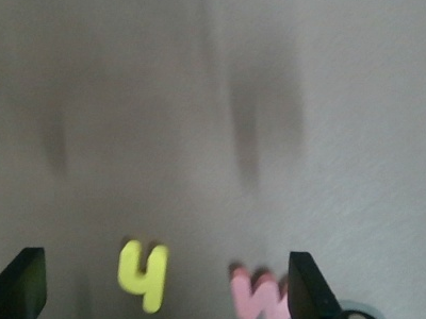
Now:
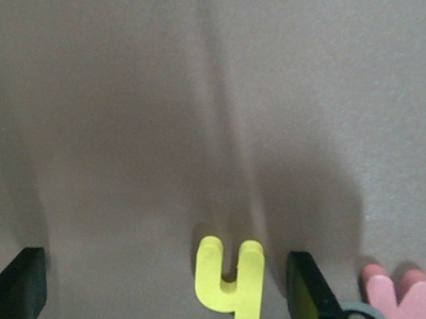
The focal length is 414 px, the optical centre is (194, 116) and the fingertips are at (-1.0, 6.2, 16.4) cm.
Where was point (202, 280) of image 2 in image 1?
[123, 271]
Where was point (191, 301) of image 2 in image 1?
[113, 285]
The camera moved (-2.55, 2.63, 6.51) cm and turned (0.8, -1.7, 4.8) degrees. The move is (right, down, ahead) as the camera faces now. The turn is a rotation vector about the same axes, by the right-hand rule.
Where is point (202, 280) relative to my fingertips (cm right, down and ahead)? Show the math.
Match in image 1: (123, 271)
Lens distortion: small
With the camera's turn undone = (123, 271) rotated by (-0.8, 1.7, -4.8) degrees = (149, 282)
Parallax in x = 149 - 202 = -53 px
Pixels from centre = 149 - 194 = -45 px
Depth = (focal length * move right - pixels from centre * move ahead) / parallax = (414 * (-2.55) - (-45) * 6.51) / (-53) = (-1055.7 - (-292.95)) / (-53) = -762.75 / (-53) = 14.4 cm
Right of the camera = (x - centre x) * depth / focal length = (202 - 194) * 14.4 / 414 = 0.3 cm
Down from the camera = (y - centre y) * depth / focal length = (280 - 116) * 14.4 / 414 = 5.7 cm
Offset = (right, down, depth) - fingertips = (0.3, 5.7, 14.4) - (-1.0, 6.2, 16.4) = (1.3, -0.5, -2.0) cm
Between the fingers? yes
